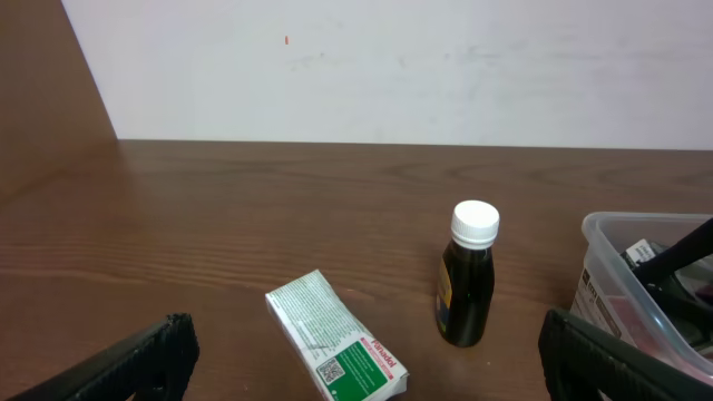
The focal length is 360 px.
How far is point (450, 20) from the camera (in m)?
0.50
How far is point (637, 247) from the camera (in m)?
0.26
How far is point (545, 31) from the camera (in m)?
0.49
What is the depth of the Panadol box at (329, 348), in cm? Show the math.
Physical size ≈ 4.5 cm
Edges: (307, 368), (359, 322)
Size in the image = sqrt((359 - 307)^2 + (368 - 322)^2) = 69 px
Distance from the camera = focal length * physical size / size in the image = 360 * 4.5 / 69 = 23.5 cm
